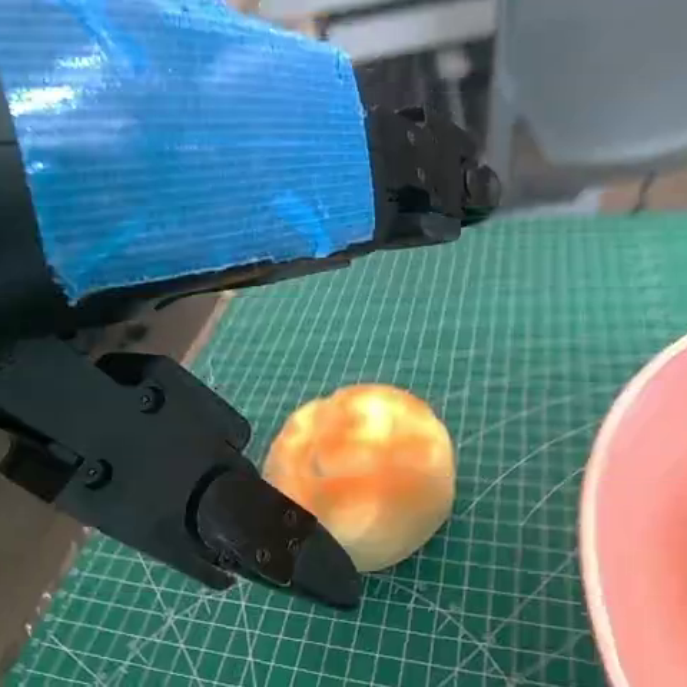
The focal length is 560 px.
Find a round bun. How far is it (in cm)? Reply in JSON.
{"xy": [362, 464], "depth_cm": 21.1}
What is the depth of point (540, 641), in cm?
19.8
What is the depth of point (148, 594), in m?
0.23
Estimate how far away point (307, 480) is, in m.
0.21
